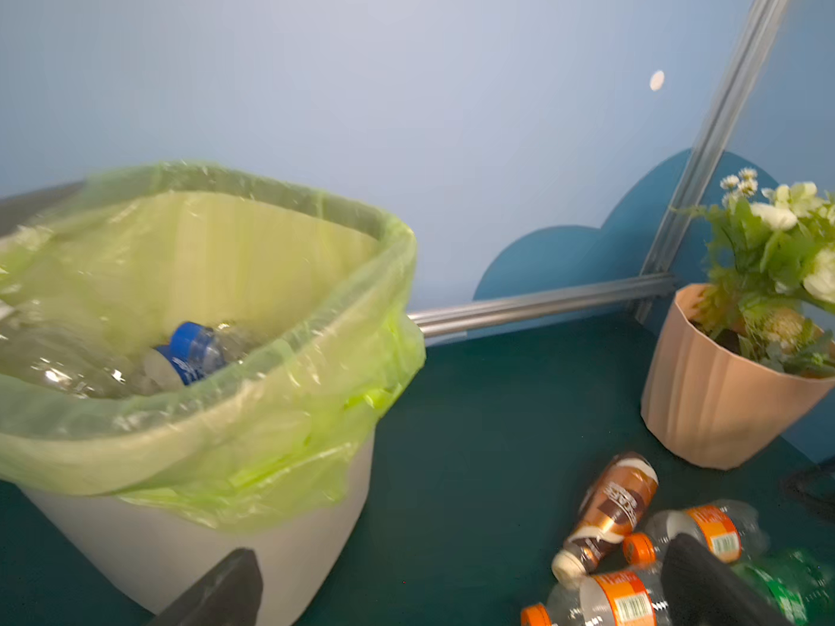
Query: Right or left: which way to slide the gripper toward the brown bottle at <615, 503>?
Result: Right.
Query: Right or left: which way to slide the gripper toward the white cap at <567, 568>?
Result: Right.
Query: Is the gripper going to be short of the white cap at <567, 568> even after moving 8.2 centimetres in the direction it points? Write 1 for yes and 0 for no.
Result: 1
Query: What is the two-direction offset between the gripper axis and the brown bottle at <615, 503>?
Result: Right 17.5 centimetres, then down 26.3 centimetres.
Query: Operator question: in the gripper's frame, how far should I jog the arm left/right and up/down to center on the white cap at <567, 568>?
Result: Right 11.4 centimetres, then down 29.0 centimetres.
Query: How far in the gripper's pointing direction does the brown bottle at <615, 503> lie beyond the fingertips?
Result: 23.9 centimetres.
